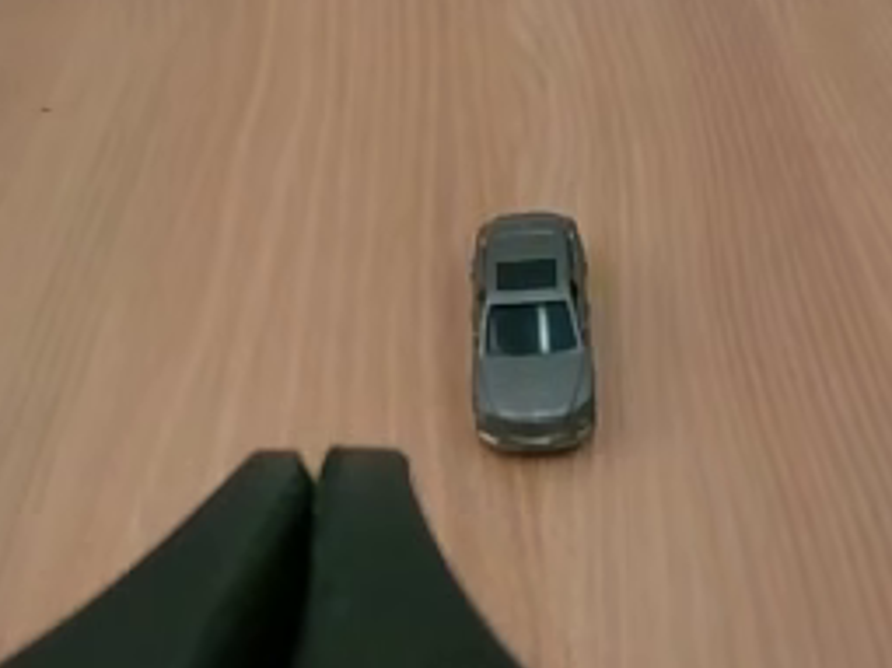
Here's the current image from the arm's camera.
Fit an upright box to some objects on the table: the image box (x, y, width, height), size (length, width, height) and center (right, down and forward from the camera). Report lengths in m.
gray toy car: [472, 213, 123, 238]; [0.057, 0.024, 0.023]; [0.019, 0.001, 0.302] m

